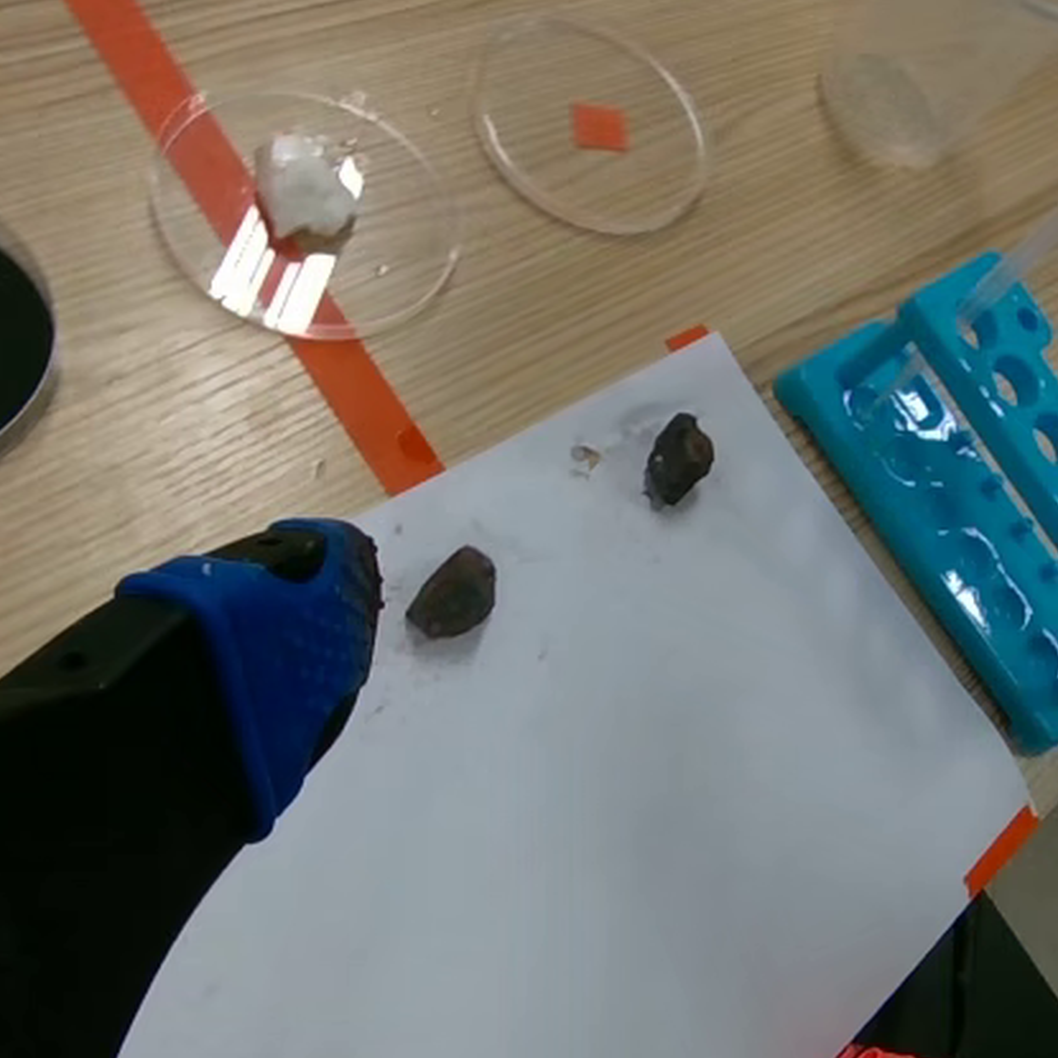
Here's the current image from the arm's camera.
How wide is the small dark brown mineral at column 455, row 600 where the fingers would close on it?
2.7 centimeters

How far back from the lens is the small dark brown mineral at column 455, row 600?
27.6 centimeters

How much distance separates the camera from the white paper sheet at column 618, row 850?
29.0 centimeters

